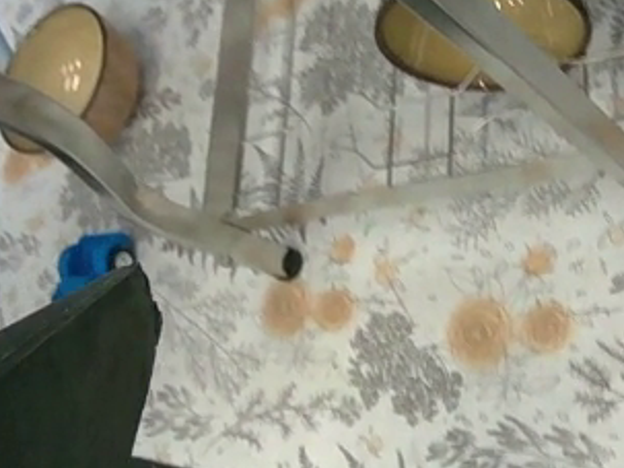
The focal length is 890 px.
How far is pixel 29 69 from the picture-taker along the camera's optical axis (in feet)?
2.52

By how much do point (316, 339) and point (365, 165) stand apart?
0.386 ft

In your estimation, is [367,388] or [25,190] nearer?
[367,388]

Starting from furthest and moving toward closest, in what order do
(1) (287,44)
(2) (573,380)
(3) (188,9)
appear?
1. (3) (188,9)
2. (1) (287,44)
3. (2) (573,380)

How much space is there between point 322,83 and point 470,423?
0.869 feet

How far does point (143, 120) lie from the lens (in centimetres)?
74.8

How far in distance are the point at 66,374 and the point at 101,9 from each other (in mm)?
762

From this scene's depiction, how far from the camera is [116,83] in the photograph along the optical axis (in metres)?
0.71

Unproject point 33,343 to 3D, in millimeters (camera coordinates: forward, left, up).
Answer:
(109, 32, -13)

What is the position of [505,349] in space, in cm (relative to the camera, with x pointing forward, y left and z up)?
(50.0, -11.0, -6.4)

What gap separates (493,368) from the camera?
502 mm

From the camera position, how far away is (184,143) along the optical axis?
0.71m

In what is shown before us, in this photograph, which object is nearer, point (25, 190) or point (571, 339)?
point (571, 339)

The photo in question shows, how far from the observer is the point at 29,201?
814mm

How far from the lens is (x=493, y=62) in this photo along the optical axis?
29.7 centimetres

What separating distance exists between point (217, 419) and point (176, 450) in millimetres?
41

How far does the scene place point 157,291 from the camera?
2.250 ft

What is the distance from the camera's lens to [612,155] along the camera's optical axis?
0.37m

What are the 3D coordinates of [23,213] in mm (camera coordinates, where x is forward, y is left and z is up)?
(817, 252, 20)

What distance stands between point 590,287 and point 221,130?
257 mm

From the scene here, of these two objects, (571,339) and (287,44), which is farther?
(287,44)

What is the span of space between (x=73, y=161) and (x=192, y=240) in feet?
0.42

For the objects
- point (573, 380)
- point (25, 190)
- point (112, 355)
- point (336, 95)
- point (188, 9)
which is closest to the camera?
point (112, 355)
